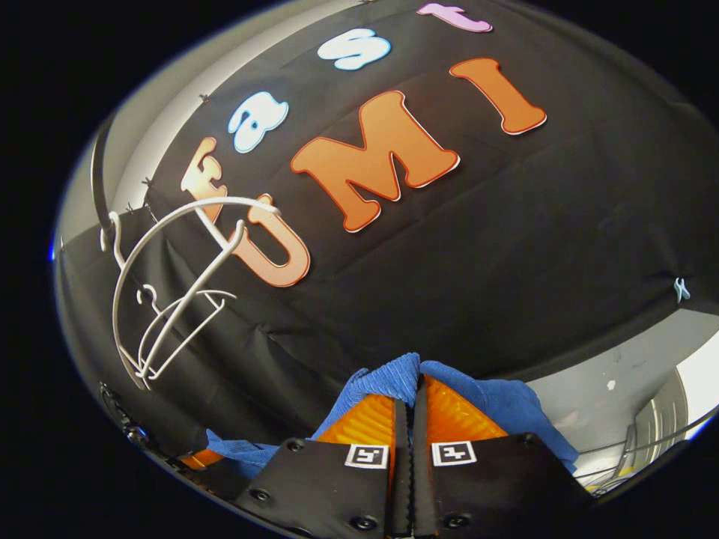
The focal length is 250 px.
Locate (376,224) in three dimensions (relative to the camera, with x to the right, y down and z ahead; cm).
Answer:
(4.5, -14.3, 66.5)

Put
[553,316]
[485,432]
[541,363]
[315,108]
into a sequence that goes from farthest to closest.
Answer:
[541,363] > [553,316] > [315,108] > [485,432]

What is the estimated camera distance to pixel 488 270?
644 mm

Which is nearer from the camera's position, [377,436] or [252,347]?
[377,436]

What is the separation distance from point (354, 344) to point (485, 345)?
1.727 feet

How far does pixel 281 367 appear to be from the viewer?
0.932m

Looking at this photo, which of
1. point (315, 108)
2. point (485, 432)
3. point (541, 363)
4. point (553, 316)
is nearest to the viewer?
point (485, 432)

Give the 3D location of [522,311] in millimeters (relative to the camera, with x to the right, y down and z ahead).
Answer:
(563, 170, 681)

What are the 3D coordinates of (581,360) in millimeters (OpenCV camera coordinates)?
(1086, 532, 722)

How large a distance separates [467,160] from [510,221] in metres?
0.230

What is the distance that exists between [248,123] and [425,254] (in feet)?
2.586

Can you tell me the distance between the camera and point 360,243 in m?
0.705

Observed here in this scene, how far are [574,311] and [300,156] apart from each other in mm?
1132

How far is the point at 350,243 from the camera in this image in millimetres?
713

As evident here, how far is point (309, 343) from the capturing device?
948 mm

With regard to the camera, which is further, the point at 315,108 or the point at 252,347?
the point at 252,347

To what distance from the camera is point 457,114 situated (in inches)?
18.18

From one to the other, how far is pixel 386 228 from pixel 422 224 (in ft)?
0.335

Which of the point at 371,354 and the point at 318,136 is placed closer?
the point at 318,136

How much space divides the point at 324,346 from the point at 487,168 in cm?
94.0

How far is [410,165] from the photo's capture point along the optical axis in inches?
22.07

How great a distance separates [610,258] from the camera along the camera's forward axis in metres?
0.481

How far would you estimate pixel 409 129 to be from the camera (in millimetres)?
516
